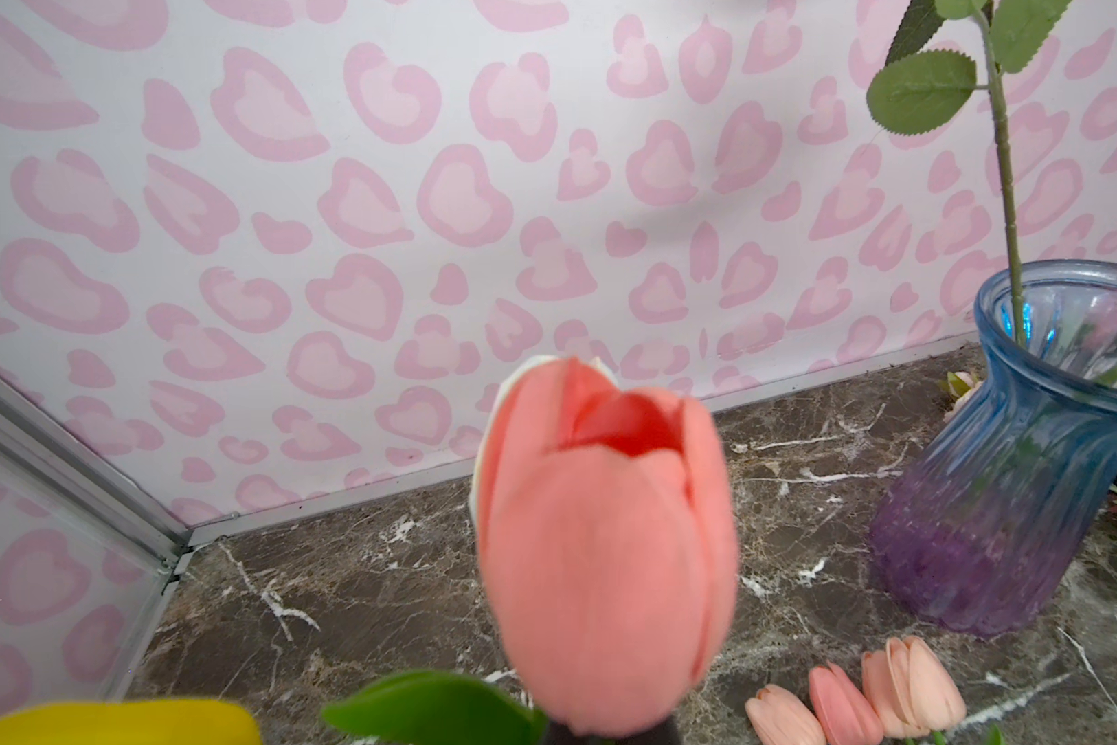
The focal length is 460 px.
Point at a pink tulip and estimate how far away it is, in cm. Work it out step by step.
Location: (854, 730)
Edges: (819, 719), (864, 697)
Apparent size = √((864 - 819)² + (719 - 697)²) = 50 px
Actual size ≈ 2.9 cm
Depth = focal length × actual size / apparent size = 460 × 2.9 / 50 = 26.7 cm
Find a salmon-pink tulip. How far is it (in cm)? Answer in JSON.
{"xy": [785, 724], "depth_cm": 27.9}
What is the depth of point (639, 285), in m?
0.43
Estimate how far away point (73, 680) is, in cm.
38.9
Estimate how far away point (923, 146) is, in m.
0.40
